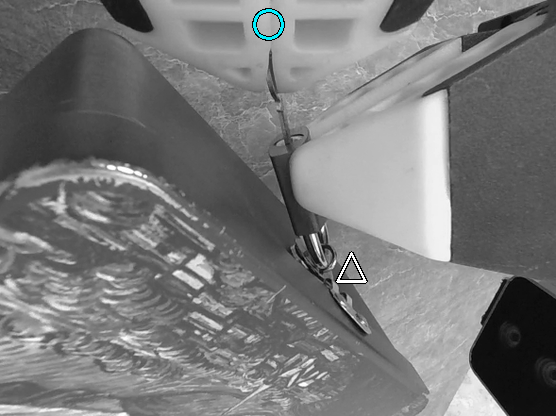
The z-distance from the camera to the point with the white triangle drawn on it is 28 cm.
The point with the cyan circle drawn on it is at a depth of 6 cm.
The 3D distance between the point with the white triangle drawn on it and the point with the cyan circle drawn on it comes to 24 cm.
